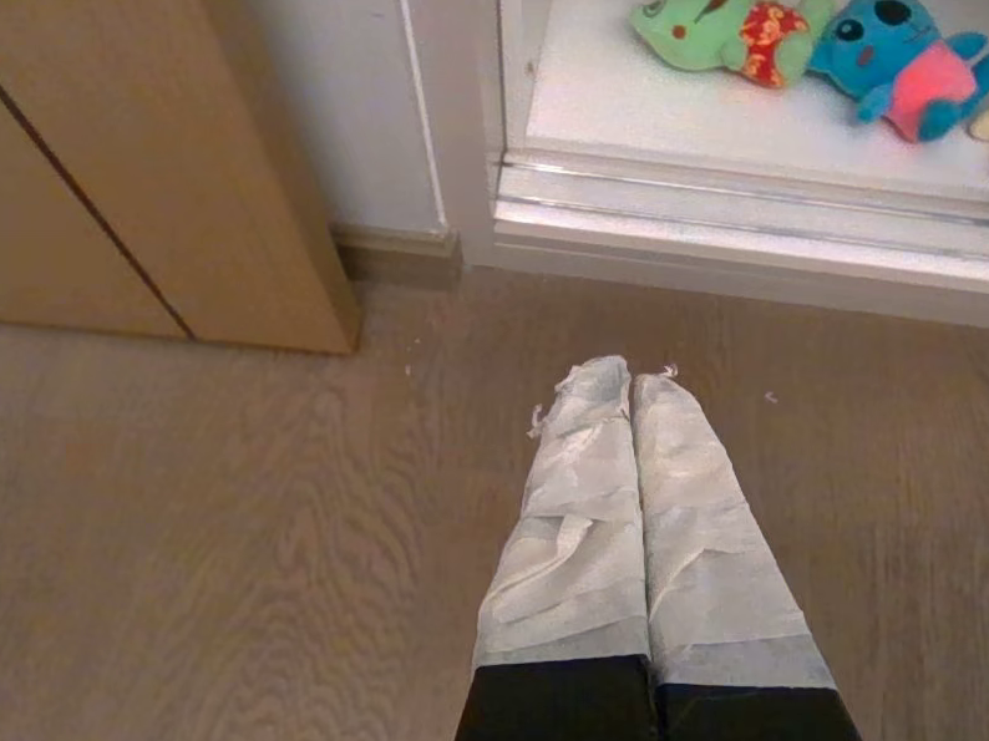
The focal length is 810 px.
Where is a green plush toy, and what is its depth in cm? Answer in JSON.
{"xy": [713, 25], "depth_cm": 82.2}
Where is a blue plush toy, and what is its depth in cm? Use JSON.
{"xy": [889, 60], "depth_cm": 80.3}
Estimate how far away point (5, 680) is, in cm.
70.5
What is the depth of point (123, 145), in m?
0.540
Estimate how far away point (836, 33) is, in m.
0.832
